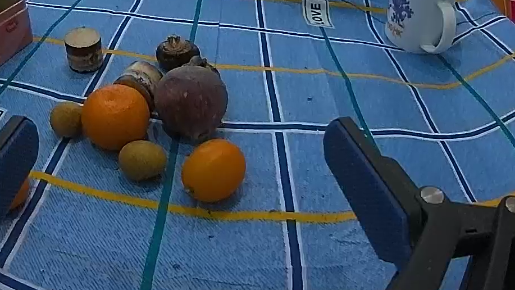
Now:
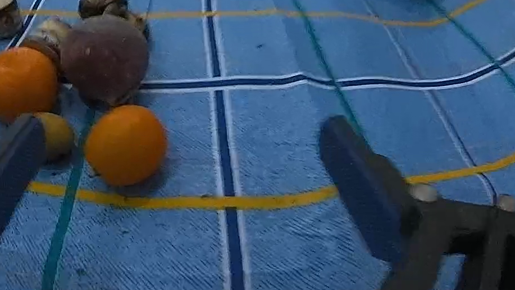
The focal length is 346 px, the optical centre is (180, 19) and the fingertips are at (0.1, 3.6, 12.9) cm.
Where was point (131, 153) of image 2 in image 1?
[221, 177]
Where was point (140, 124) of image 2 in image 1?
[227, 155]
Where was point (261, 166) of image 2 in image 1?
[313, 191]
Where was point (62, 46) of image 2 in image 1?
[154, 87]
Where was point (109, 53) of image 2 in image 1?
[203, 97]
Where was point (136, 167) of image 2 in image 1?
[223, 188]
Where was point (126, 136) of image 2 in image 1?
[216, 164]
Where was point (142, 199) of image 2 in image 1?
[223, 212]
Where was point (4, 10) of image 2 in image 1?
[90, 48]
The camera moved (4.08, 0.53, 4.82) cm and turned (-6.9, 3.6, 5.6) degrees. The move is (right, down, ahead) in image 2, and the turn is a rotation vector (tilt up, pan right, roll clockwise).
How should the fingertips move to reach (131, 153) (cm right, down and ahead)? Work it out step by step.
Match in image 1: (221, 177)
Lens distortion: too large to triangulate
Estimated depth ≈ 14.0 cm
Right of the camera ≈ -2.1 cm
Down from the camera ≈ 5.8 cm
Offset = (right, down, depth) − fingertips = (-2.1, 5.8, 14.0) − (0.1, 3.6, 12.9) = (-2.2, 2.2, 1.1) cm
Would the fingertips close on that exact spot? no
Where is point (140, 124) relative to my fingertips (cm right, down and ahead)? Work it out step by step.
Match in image 1: (227, 155)
Lens distortion: too large to triangulate
Estimated depth ≈ 14.7 cm
Right of the camera ≈ -1.8 cm
Down from the camera ≈ 4.6 cm
Offset = (right, down, depth) − fingertips = (-1.8, 4.6, 14.7) − (0.1, 3.6, 12.9) = (-1.9, 1.0, 1.8) cm
Would the fingertips close on that exact spot? maybe
